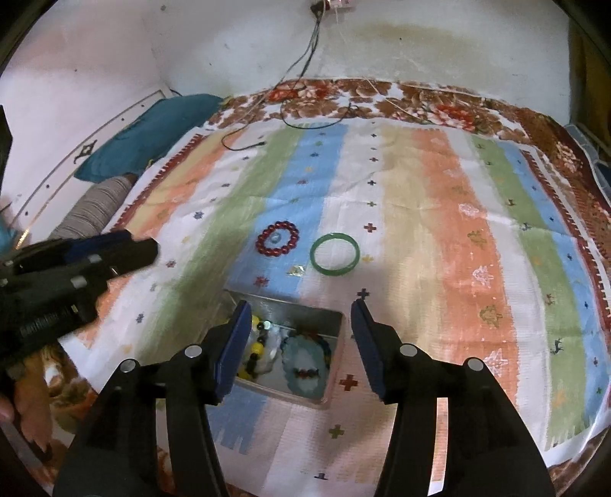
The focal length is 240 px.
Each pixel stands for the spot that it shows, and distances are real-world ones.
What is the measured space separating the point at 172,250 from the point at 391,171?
46.2cm

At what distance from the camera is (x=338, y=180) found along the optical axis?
455 mm

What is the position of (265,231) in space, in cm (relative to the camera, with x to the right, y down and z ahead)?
(-6.7, -3.1, 39.5)

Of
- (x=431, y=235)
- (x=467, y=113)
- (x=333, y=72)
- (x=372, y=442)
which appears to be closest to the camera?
(x=372, y=442)

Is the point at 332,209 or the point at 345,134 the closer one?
the point at 332,209

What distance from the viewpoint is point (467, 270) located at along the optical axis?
0.29m

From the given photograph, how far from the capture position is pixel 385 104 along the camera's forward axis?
2.215ft

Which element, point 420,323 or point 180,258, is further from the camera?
point 180,258

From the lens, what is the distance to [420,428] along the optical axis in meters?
0.04

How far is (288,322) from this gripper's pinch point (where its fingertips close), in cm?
14.6

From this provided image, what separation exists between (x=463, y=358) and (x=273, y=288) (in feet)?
0.88

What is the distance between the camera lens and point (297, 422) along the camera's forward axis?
0.20 metres

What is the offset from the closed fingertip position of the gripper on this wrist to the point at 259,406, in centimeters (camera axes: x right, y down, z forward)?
(-5.1, 13.6, 8.5)

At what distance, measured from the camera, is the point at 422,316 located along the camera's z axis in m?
0.26

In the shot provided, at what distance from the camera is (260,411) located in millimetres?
209

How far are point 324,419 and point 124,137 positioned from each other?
42.65 inches

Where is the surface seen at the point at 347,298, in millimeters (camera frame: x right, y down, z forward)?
(54, 62, 294)

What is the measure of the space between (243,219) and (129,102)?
107.7 centimetres

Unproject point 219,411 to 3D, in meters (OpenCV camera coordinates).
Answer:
(-0.099, 0.185, 0.210)

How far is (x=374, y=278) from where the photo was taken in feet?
1.00

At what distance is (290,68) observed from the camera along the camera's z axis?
79.4 cm

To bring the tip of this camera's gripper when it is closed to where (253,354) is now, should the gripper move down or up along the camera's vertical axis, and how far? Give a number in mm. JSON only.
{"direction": "down", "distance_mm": 87}

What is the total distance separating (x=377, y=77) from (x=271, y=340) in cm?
98.6

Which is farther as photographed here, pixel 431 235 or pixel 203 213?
pixel 203 213

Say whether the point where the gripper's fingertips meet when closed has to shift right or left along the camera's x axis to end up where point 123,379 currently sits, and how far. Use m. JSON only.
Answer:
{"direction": "left", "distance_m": 0.062}

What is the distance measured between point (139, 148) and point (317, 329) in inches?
33.63

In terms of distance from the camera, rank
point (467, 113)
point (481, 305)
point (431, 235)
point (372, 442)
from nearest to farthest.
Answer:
point (372, 442), point (481, 305), point (431, 235), point (467, 113)
